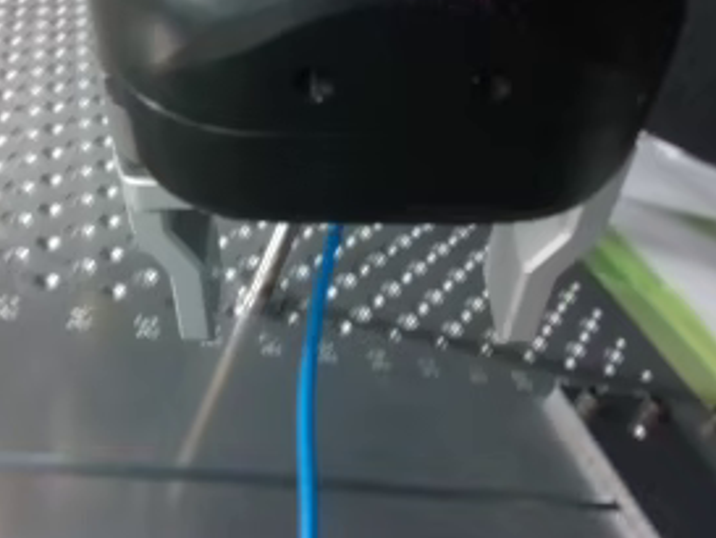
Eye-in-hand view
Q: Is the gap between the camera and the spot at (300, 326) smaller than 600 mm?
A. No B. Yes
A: B. Yes
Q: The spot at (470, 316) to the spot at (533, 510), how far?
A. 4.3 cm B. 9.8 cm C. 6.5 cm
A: B. 9.8 cm
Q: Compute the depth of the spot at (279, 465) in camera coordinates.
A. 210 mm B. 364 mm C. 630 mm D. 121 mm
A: A. 210 mm
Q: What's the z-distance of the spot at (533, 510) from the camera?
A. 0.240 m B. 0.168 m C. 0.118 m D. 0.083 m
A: A. 0.240 m
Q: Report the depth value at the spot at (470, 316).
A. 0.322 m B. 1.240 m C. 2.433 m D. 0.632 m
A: A. 0.322 m
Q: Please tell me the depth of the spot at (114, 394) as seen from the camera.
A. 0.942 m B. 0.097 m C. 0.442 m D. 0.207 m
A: D. 0.207 m
